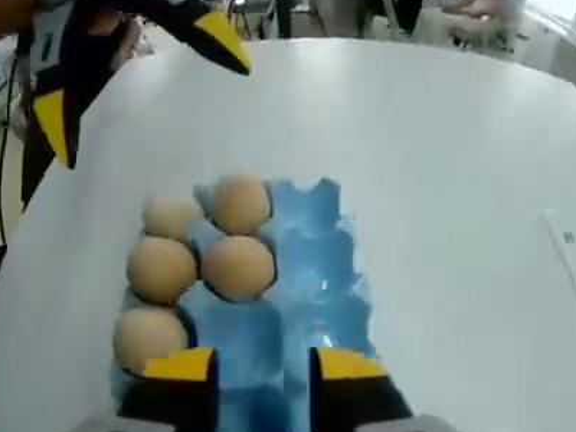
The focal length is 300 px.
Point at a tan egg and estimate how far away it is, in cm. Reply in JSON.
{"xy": [160, 265], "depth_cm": 15.9}
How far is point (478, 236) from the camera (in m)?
0.210
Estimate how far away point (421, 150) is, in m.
0.284
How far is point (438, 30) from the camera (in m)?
1.470
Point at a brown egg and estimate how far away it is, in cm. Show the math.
Location: (239, 261)
Edge pixels: (203, 267), (274, 267)
Apparent size = 274 - 203 = 71 px
Actual size ~ 4.0 cm
Distance = focal length * actual size / apparent size = 300 * 4.0 / 71 = 16.9 cm
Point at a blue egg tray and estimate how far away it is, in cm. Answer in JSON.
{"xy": [271, 356], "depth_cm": 14.4}
